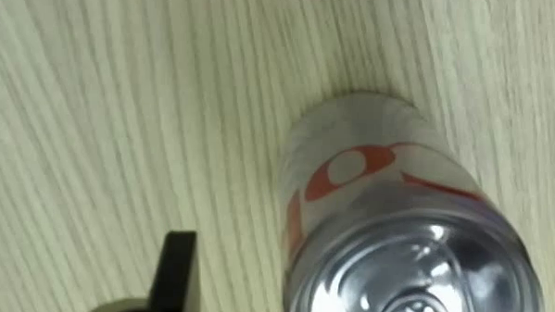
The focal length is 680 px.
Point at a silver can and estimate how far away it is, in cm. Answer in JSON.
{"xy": [409, 277], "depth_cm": 14.2}
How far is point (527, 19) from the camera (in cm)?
22.4
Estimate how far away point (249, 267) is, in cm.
25.9
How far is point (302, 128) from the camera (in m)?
0.225
